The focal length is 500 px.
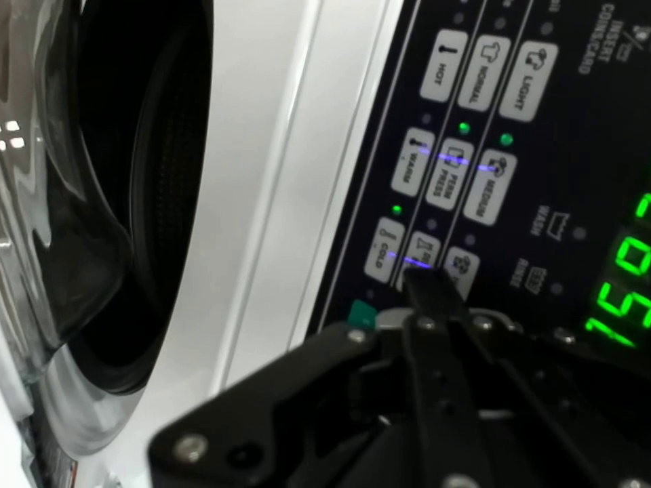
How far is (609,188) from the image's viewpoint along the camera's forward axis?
0.14m

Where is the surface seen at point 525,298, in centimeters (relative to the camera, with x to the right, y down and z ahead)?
(6.3, 1.7, 15.5)

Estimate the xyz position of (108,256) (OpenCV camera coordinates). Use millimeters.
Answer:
(-206, 12, 476)

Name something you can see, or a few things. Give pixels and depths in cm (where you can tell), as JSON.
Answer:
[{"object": "keys", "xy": [489, 188], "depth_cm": 16.2}, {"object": "green key", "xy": [361, 314]}]

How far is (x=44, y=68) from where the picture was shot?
0.38 m

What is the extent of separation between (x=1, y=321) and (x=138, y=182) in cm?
44.6

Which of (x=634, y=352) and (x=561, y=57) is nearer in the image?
(x=634, y=352)

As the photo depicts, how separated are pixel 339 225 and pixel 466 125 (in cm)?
6.4

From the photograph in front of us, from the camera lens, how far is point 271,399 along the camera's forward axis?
9.8 cm

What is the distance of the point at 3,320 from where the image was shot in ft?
0.89

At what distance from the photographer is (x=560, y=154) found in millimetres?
148

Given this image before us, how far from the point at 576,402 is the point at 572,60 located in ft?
0.34

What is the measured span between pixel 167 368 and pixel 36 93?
0.767ft

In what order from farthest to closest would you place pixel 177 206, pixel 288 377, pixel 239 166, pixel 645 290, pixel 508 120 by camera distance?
pixel 177 206 → pixel 239 166 → pixel 508 120 → pixel 645 290 → pixel 288 377

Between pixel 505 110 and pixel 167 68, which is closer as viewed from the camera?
pixel 505 110

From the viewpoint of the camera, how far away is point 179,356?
296 mm

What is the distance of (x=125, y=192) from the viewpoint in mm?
692

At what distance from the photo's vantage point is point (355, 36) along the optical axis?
0.20m
